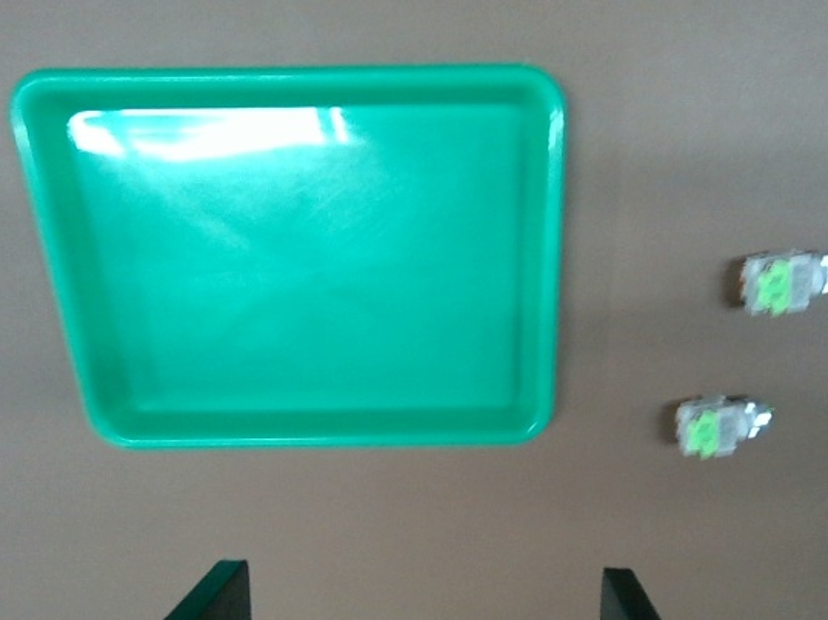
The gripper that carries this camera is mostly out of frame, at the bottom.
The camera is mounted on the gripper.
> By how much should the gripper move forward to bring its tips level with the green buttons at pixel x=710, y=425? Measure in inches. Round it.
11in or so.
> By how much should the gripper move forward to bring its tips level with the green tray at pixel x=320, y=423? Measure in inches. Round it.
11in or so.
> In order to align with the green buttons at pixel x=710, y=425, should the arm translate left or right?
Should be right.
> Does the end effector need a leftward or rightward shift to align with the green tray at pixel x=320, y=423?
Pretty sure it's left.
